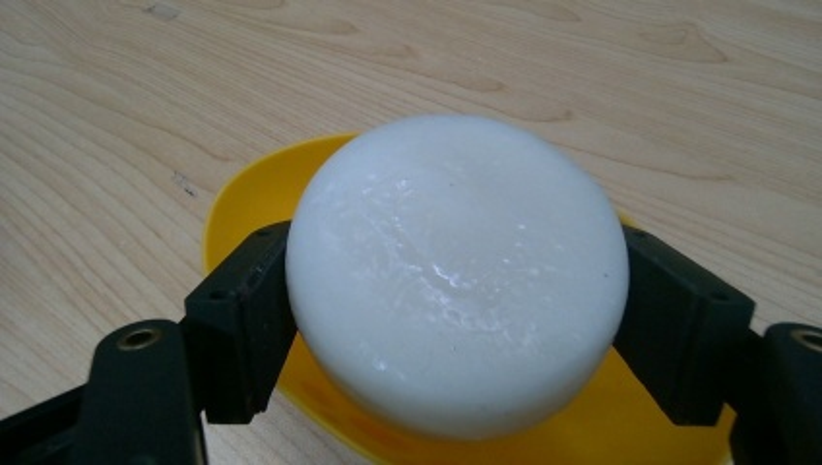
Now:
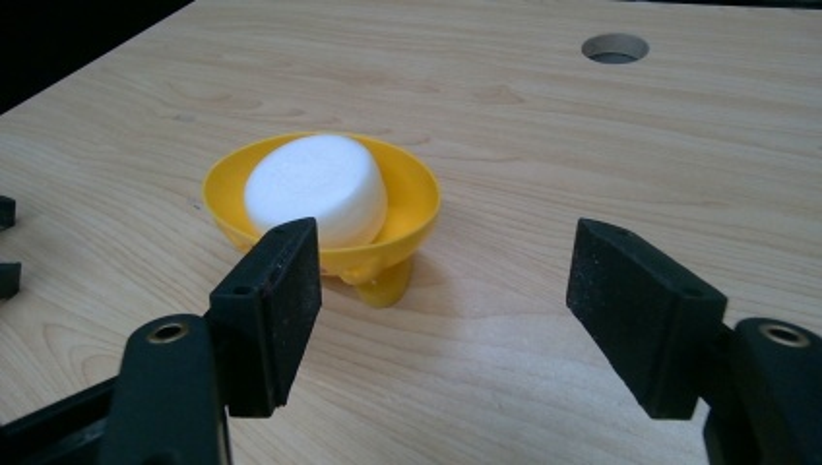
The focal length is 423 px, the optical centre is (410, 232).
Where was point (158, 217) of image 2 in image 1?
[127, 203]
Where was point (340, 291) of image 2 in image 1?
hidden
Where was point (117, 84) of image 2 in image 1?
out of view
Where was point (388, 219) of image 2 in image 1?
hidden
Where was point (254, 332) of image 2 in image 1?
on the gripper
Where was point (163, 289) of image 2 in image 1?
hidden
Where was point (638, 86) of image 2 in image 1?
out of view
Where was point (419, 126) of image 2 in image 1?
[552, 86]
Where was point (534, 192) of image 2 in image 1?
[765, 254]
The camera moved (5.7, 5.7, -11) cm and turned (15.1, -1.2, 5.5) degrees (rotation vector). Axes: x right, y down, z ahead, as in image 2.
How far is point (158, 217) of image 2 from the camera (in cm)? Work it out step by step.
Same point in image 1: (127, 203)
Lens distortion: small
Without the rotation = (127, 203) rotated by (-15.1, 1.2, -5.5) degrees = (137, 343)
Parallax in y = 343 − 217 = 126 px
Pixels from centre = 343 − 232 = 111 px
Depth = (focal length × move down − pixels from centre × move ahead) / parallax = (423 × 5.7 − 111 × (-11)) / 126 = (2411.1 − (-1221)) / 126 = 3632.1 / 126 = 28.8 cm
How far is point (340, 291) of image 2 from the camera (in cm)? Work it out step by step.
Same point in image 1: hidden, so can't triangulate
Depth by eye ≈ 22.6 cm
